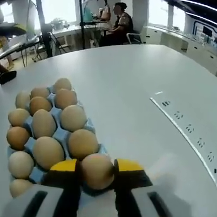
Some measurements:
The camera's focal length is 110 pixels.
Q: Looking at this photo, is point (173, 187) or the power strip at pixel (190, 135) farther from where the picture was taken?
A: The power strip at pixel (190, 135)
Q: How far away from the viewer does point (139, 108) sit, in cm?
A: Around 23.3 cm
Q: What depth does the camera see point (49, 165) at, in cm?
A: Around 10.6 cm
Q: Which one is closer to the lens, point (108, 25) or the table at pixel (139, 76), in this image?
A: The table at pixel (139, 76)
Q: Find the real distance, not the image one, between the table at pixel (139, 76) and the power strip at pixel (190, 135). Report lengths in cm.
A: Around 22.3 cm
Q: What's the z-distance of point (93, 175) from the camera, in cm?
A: Around 8.9 cm
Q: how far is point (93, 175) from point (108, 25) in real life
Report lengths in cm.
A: Around 214.6 cm
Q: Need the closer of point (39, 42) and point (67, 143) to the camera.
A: Point (67, 143)
